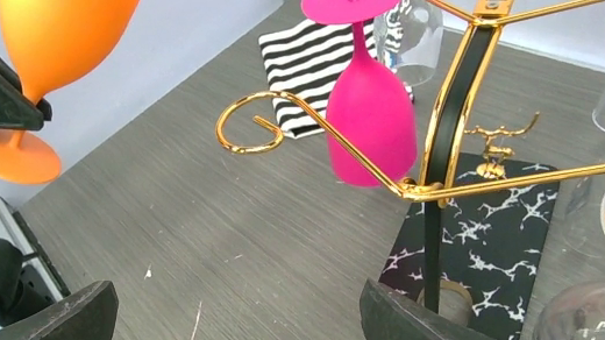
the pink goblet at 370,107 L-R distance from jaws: right by 0.106 m
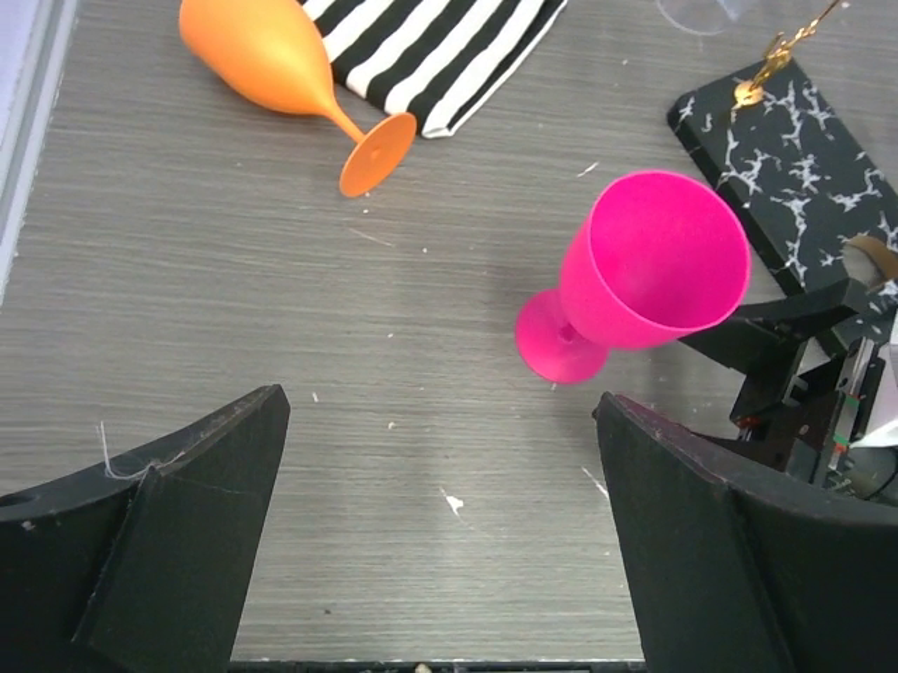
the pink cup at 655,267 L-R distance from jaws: right by 0.124 m
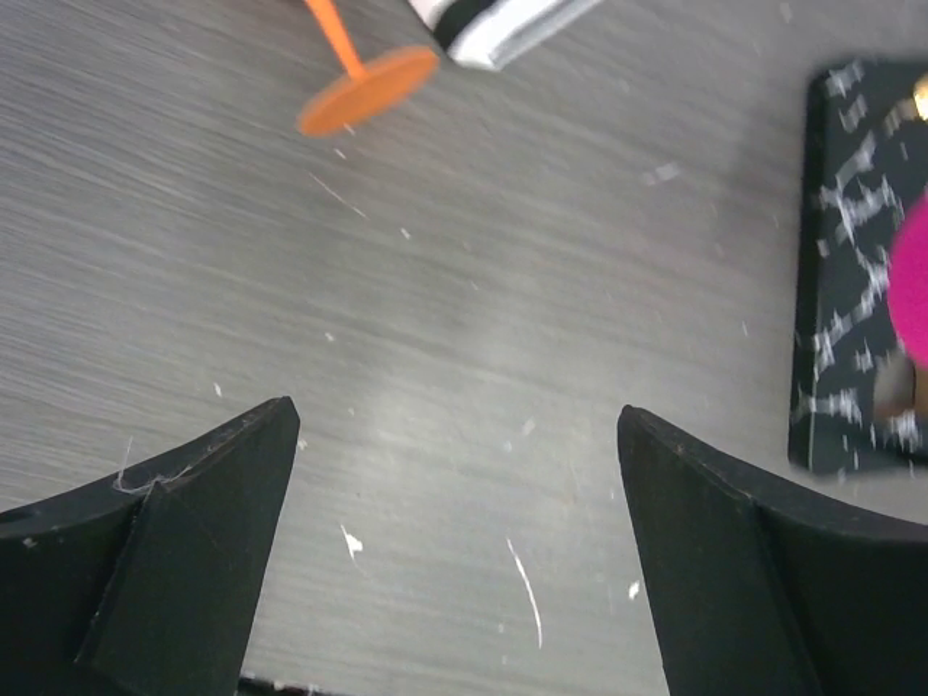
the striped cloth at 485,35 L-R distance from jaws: right by 0.012 m
